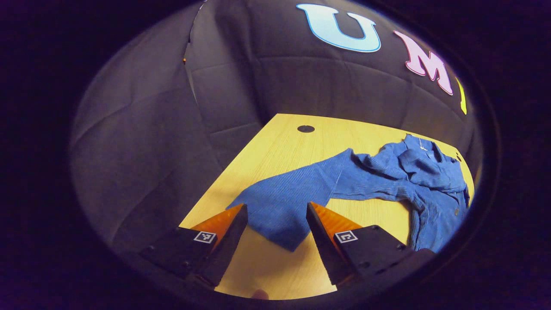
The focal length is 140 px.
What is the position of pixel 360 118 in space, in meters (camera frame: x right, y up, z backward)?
(0.363, 0.197, -0.498)

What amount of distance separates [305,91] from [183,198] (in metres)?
0.748

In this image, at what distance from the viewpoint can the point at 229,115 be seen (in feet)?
1.929

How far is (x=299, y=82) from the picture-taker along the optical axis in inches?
18.53

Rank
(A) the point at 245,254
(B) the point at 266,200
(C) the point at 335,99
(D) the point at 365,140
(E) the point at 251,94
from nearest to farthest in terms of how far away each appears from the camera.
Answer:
(A) the point at 245,254
(B) the point at 266,200
(D) the point at 365,140
(C) the point at 335,99
(E) the point at 251,94

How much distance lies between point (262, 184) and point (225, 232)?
6.10 inches

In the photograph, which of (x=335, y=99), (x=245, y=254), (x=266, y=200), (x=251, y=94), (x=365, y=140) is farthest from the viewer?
(x=251, y=94)

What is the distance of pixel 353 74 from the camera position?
36.9 cm

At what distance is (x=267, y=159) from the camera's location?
31.9 centimetres

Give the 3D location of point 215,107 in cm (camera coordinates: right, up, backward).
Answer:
(-27.7, 25.7, -53.9)

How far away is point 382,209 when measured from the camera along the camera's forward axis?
0.562 ft

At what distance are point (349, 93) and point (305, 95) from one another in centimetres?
18.5

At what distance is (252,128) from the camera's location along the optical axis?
0.677m

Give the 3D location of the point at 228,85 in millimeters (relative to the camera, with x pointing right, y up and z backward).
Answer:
(-213, 362, -505)

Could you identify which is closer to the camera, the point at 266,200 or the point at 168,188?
the point at 266,200

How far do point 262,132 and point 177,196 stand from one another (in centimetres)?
48.0

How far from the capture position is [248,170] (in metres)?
0.289

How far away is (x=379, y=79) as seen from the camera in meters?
0.334

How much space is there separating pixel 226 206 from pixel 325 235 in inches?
6.97

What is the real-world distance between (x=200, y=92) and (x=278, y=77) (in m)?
0.341

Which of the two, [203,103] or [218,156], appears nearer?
[203,103]

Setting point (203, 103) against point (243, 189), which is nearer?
point (243, 189)

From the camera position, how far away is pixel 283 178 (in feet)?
0.820
